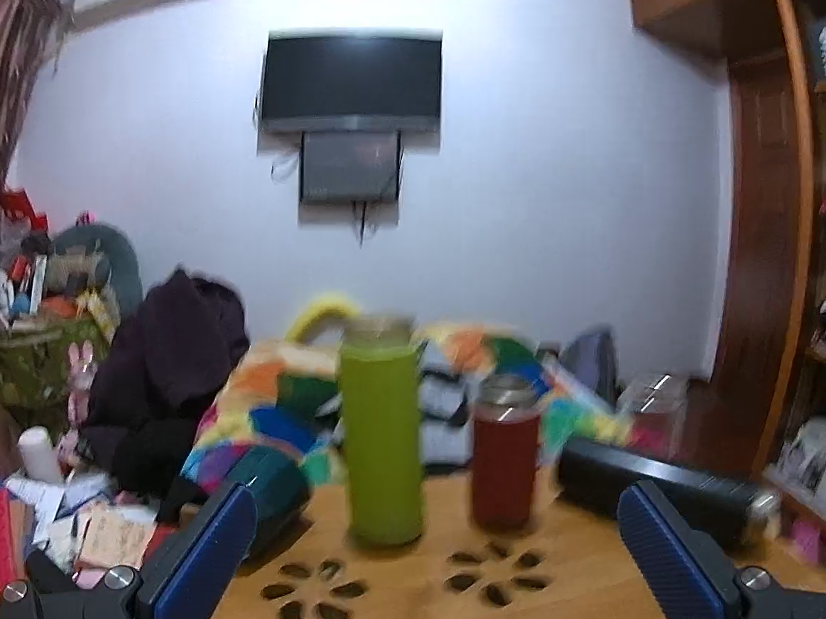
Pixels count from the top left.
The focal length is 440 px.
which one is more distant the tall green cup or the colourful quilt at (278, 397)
The colourful quilt.
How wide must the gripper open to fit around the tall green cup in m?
0.057 m.
